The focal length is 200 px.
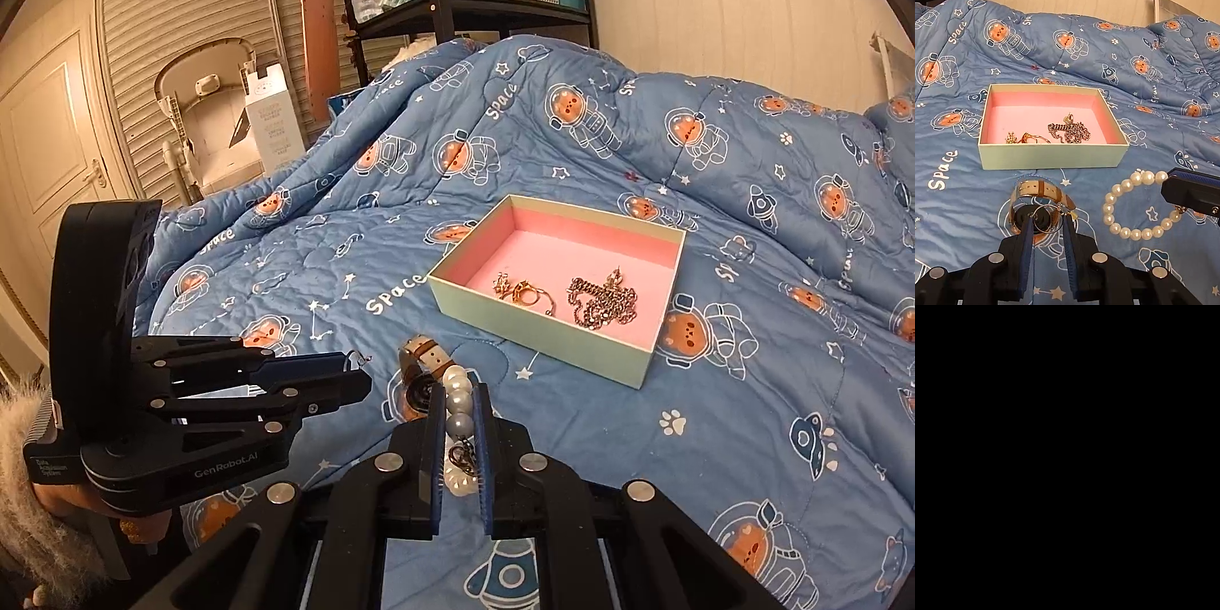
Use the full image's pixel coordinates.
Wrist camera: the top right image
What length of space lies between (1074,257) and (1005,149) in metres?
0.174

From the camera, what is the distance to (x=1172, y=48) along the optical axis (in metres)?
0.627

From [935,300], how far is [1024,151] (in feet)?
0.661

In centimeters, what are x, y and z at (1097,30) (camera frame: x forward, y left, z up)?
(56.8, -11.0, 41.0)

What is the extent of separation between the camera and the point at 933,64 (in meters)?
0.335

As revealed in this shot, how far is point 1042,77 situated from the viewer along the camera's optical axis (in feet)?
1.637

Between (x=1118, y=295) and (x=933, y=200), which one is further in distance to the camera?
(x=933, y=200)

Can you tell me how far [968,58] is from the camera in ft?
1.305

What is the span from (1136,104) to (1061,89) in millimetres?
271

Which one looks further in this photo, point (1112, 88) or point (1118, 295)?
point (1112, 88)

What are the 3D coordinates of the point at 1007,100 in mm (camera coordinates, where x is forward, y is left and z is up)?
(341, 108, 96)

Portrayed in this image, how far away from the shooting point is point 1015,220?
0.637ft

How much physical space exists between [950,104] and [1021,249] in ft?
1.236

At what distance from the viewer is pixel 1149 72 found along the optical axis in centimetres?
58.1

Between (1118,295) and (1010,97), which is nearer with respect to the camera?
(1118,295)

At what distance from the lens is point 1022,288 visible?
64mm

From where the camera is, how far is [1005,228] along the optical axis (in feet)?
0.606
